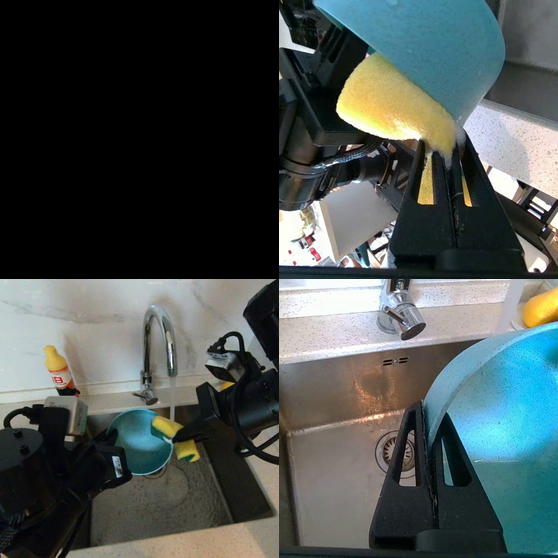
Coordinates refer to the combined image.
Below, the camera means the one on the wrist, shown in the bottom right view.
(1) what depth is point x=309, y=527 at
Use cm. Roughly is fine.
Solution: Roughly 42 cm.
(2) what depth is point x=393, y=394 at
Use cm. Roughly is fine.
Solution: Roughly 53 cm.
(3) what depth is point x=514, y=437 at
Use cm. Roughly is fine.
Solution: Roughly 18 cm.
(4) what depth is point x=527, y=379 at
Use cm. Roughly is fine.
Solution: Roughly 16 cm.
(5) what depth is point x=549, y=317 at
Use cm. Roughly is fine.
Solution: Roughly 52 cm.
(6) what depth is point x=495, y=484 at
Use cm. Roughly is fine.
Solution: Roughly 17 cm.
